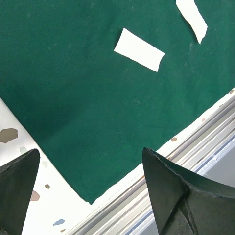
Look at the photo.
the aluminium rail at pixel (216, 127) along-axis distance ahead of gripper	14.4 centimetres.
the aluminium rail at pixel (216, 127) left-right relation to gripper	Right.
